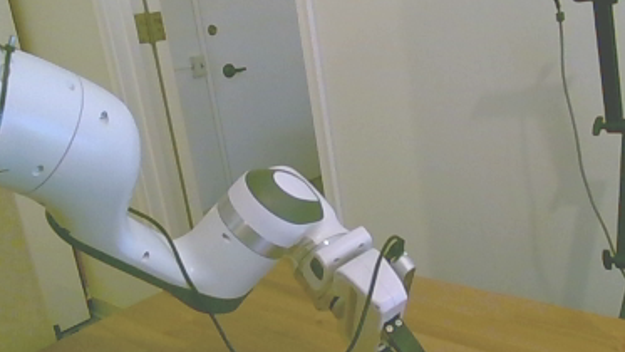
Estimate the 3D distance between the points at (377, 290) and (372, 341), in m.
0.092
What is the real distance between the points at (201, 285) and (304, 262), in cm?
11.7
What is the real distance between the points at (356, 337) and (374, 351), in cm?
3.6
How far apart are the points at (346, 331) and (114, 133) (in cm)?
39.5
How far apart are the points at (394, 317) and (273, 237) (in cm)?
15.2
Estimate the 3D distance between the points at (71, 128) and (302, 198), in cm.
26.6
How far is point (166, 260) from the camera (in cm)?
68.4
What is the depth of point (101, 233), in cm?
60.1
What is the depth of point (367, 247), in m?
0.709
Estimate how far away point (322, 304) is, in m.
0.765
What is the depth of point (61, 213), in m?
0.568
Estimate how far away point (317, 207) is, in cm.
74.0
